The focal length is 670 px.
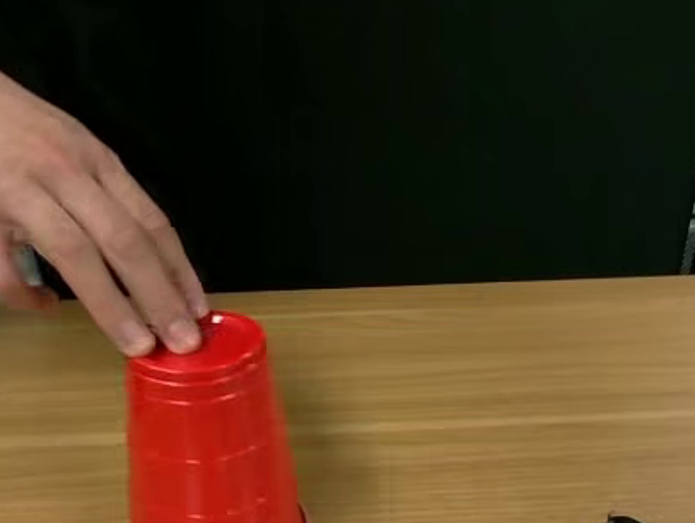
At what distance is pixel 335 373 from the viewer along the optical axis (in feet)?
1.627

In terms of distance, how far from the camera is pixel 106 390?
0.468 meters

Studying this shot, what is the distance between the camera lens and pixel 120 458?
39.2 centimetres

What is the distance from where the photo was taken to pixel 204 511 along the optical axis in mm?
282

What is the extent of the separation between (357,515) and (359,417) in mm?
95

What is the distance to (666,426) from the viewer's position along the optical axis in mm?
439

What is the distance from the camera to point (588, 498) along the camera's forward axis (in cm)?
37.1

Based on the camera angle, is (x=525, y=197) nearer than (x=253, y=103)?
No

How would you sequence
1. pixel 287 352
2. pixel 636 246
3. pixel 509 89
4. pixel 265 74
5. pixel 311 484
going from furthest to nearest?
pixel 636 246
pixel 509 89
pixel 265 74
pixel 287 352
pixel 311 484

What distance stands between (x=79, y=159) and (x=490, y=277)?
64.7cm

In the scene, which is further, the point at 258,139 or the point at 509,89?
the point at 509,89

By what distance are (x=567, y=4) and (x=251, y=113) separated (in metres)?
0.364

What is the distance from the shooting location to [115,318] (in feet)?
0.895

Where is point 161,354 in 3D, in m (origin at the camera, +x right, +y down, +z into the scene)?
(-0.082, 0.041, 0.284)

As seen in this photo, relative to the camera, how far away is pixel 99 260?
0.272 meters

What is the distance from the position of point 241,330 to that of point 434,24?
528 millimetres

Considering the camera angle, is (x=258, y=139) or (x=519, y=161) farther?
(x=519, y=161)

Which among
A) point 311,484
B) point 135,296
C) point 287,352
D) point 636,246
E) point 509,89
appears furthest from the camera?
point 636,246

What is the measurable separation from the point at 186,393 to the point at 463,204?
0.588 metres

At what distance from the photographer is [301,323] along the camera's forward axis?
1.895ft

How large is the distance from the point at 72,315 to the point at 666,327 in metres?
0.517

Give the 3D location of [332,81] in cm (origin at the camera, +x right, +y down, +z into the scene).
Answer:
(-1.8, -18.8, 71.2)

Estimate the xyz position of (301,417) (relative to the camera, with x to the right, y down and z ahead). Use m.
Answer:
(-0.031, 0.105, 0.439)
